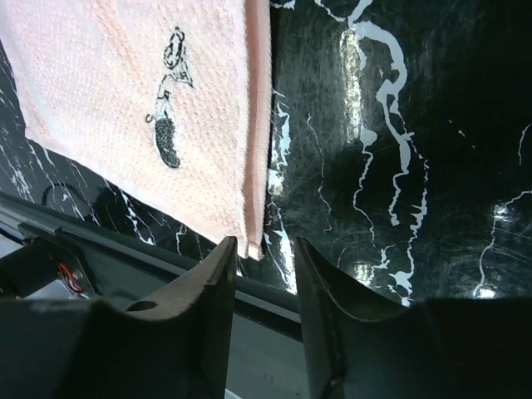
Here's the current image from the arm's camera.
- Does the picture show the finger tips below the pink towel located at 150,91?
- Yes.
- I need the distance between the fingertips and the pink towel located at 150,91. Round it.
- Close to 0.11 metres.
